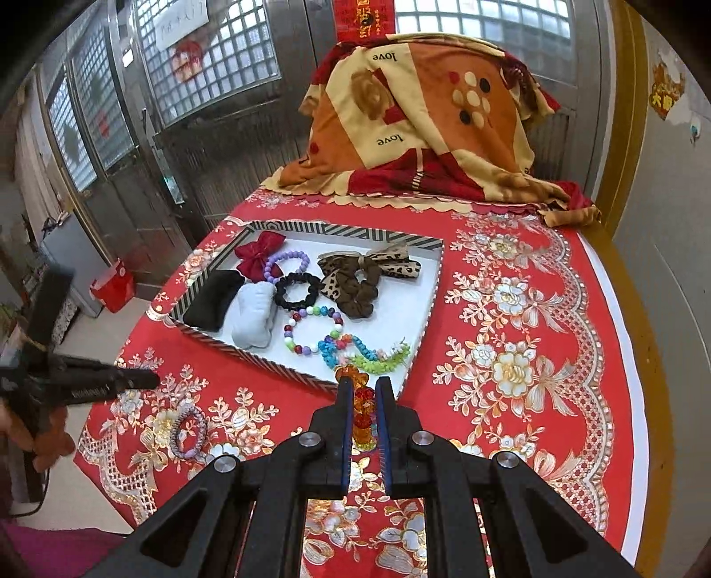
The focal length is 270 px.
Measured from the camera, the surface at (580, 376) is 22.8 cm away.
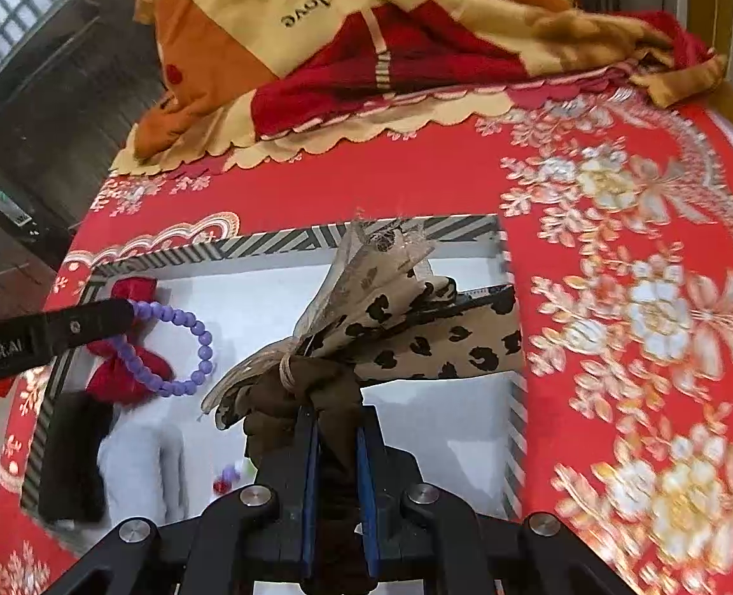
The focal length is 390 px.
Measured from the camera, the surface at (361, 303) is 11.1 cm away.
